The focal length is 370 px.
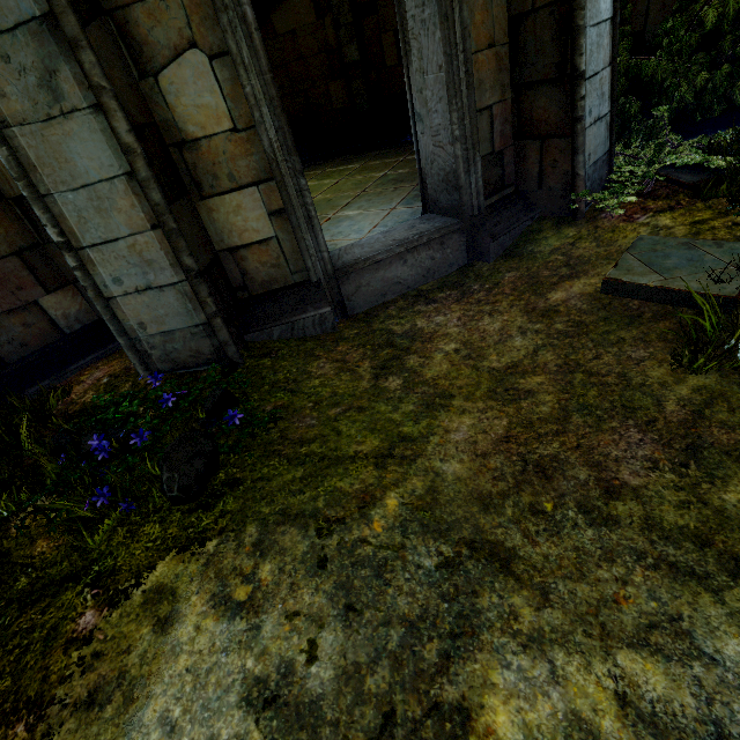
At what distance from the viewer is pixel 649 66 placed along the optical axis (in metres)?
4.56

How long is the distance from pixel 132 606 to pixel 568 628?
1.99 m

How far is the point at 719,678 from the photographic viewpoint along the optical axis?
4.28 ft

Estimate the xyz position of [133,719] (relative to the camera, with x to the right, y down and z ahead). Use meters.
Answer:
(-0.93, 1.38, 1.46)

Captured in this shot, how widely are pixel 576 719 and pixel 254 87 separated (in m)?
4.10

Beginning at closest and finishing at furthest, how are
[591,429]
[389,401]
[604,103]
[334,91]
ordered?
[591,429], [389,401], [604,103], [334,91]

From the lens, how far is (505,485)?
2.05 meters

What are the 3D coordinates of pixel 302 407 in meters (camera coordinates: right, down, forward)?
(-0.51, 0.28, 2.80)

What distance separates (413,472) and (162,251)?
97.8 inches

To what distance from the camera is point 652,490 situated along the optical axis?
6.13ft

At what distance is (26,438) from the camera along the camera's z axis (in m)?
2.83

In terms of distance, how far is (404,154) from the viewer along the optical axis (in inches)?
349

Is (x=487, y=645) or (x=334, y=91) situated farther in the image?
(x=334, y=91)

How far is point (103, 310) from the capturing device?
309 centimetres

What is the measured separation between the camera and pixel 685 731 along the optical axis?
1.22 m

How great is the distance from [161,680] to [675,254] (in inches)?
163

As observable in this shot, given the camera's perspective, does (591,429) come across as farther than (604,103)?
No

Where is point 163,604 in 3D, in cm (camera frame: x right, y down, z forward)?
(-100, 113, 179)

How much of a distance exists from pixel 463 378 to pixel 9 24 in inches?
141

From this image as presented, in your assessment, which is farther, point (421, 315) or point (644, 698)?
point (421, 315)

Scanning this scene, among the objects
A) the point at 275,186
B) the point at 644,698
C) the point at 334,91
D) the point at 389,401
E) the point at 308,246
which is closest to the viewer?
the point at 644,698

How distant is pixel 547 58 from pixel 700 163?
2.14 meters

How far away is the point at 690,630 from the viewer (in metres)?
1.42
